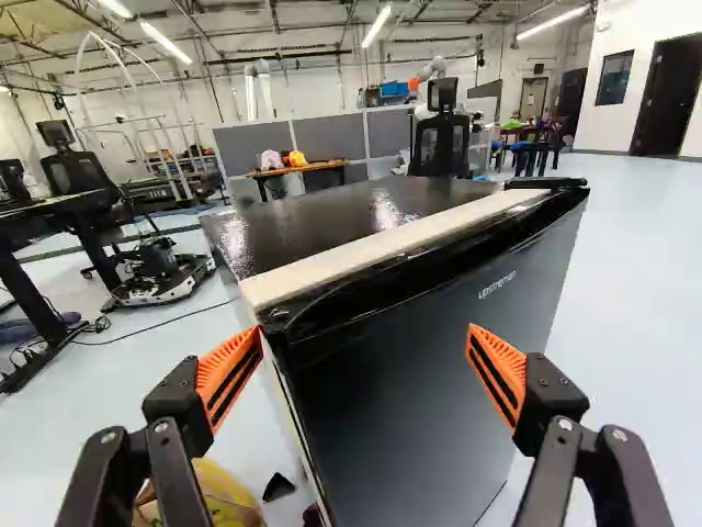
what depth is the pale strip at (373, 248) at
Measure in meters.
0.230 meters
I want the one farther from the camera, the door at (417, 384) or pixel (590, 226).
pixel (590, 226)
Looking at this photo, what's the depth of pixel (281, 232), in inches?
11.8 inches
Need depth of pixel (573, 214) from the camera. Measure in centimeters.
34.8 centimeters
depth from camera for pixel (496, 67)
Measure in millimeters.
6494 millimeters
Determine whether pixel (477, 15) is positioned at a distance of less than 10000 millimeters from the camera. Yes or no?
yes
